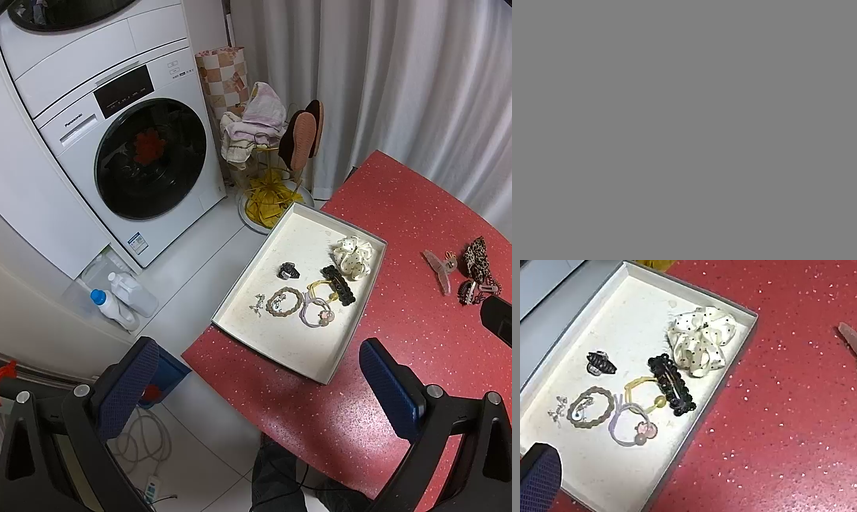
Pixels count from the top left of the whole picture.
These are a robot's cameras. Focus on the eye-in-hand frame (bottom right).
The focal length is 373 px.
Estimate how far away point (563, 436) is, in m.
0.41
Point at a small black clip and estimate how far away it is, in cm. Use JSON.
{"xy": [600, 363], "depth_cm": 43.2}
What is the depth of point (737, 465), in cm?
38.8
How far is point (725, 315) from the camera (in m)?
0.46
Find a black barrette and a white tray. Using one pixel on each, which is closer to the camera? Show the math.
Black barrette: pixel (673, 392), depth ~ 42.2 cm
White tray: pixel (659, 482), depth ~ 35.9 cm
Compare the depths: 35.9 < 42.2
Closer to the camera: white tray
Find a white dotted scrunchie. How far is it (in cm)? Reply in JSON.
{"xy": [702, 338], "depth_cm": 43.9}
